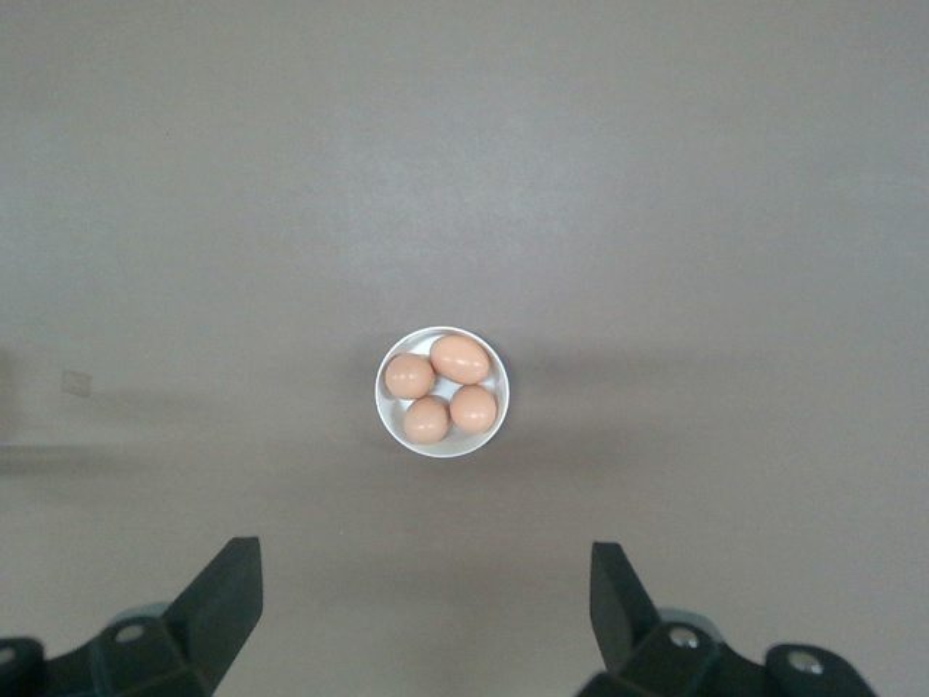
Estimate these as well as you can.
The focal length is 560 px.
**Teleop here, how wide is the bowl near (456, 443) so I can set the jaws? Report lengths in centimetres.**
12.1

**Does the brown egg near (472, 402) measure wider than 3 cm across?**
Yes.

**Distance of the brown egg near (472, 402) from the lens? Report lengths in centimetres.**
50.1

